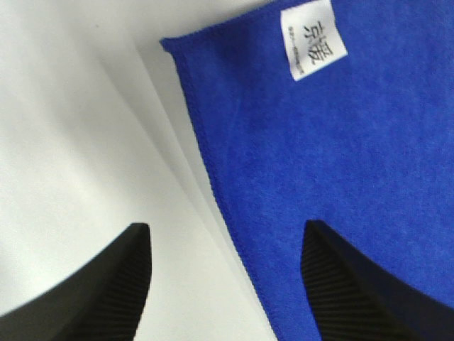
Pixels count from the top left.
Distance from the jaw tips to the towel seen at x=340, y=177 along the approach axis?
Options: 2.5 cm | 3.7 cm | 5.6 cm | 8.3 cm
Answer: 8.3 cm
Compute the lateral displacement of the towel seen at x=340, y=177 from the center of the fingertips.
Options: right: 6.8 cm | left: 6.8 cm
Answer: right: 6.8 cm
